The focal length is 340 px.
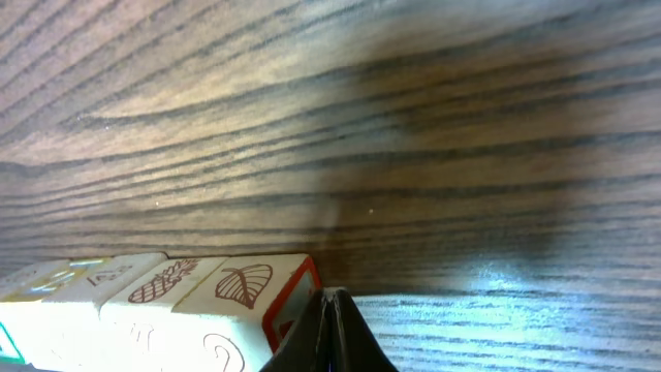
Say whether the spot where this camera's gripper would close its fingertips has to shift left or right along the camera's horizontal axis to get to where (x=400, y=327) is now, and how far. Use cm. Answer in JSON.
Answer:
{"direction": "right", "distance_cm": 2.2}

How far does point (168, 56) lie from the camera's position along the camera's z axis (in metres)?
0.096

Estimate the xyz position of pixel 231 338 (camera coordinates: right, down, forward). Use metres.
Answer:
(-0.024, 0.038, 0.083)

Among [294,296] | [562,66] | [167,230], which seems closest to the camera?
[562,66]

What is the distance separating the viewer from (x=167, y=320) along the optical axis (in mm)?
90

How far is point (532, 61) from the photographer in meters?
0.067

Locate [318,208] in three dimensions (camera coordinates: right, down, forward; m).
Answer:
(-0.003, 0.007, 0.096)

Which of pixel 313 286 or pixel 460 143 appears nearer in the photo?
pixel 460 143

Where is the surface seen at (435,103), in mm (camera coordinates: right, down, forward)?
(25, -18, 76)

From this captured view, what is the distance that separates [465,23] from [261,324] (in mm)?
80

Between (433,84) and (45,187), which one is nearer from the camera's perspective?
(433,84)

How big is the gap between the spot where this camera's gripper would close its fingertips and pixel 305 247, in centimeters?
1.9

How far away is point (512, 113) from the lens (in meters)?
0.072

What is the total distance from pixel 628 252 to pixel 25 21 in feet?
0.605

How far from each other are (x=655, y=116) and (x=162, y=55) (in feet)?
0.388

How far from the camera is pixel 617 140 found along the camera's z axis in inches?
2.63

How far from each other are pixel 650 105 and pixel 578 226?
0.090ft

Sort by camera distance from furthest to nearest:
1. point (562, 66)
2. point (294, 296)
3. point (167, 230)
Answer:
point (167, 230)
point (294, 296)
point (562, 66)

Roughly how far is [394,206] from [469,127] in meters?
0.027

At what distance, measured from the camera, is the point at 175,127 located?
0.104m

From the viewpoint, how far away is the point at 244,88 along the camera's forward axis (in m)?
0.091

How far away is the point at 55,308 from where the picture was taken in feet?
0.363

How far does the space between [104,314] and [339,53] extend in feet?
0.337

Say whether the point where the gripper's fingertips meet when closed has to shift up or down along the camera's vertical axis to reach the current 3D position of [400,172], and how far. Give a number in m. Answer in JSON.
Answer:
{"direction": "up", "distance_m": 0.038}

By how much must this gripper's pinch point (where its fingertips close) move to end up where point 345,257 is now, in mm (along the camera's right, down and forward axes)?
(5, -13, 4)

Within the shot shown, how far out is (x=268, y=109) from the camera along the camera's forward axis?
0.091 metres

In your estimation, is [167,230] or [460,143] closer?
[460,143]
